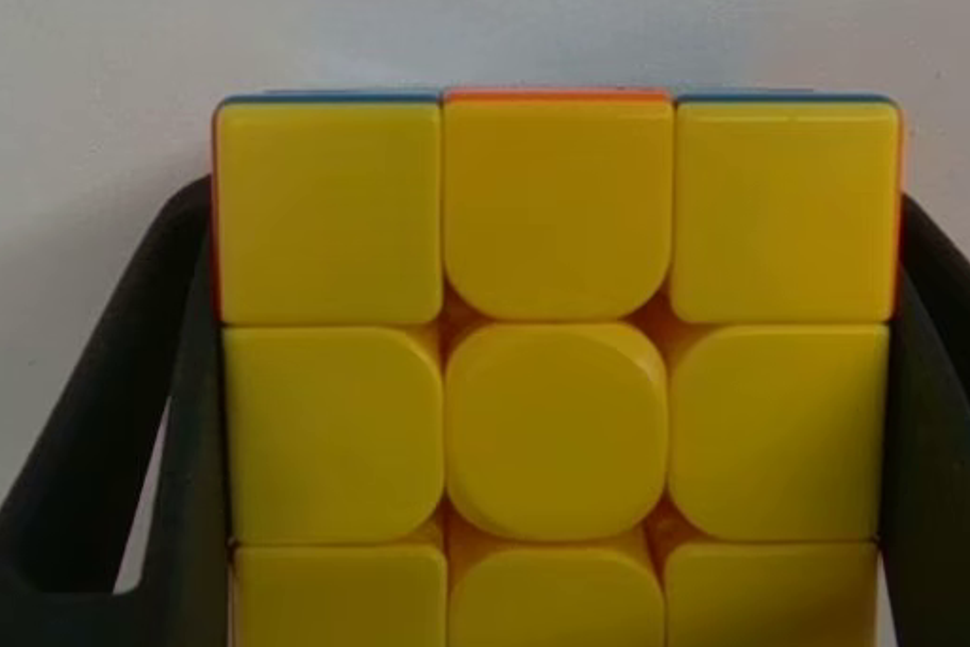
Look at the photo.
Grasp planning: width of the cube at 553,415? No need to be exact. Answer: 2 cm
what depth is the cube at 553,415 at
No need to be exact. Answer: 11 cm
